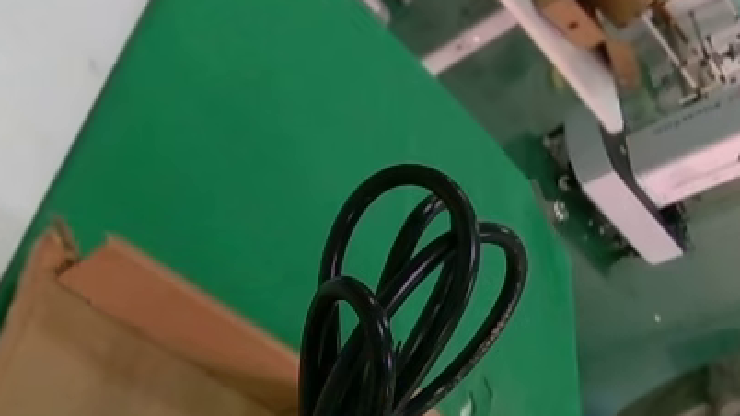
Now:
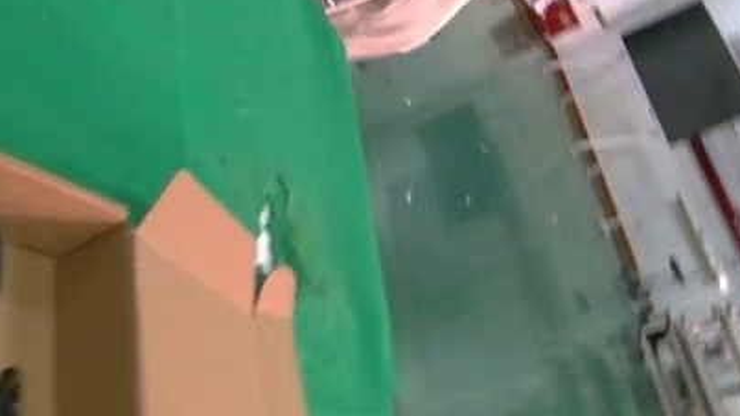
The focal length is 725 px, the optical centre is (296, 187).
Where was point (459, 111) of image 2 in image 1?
[720, 336]
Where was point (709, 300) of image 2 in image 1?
out of view
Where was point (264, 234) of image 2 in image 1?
out of view
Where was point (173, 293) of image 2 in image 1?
out of view
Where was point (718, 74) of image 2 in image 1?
out of view
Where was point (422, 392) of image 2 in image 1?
out of view
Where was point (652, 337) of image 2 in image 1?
out of view
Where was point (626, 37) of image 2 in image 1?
out of view
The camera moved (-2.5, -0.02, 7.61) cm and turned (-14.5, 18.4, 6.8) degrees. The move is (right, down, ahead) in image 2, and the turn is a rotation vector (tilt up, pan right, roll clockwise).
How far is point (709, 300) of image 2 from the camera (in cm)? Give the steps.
Same point in image 1: out of view, so can't triangulate
Depth ≈ 567.8 cm
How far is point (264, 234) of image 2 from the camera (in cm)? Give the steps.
Same point in image 1: out of view, so can't triangulate
Depth ≈ 57.5 cm
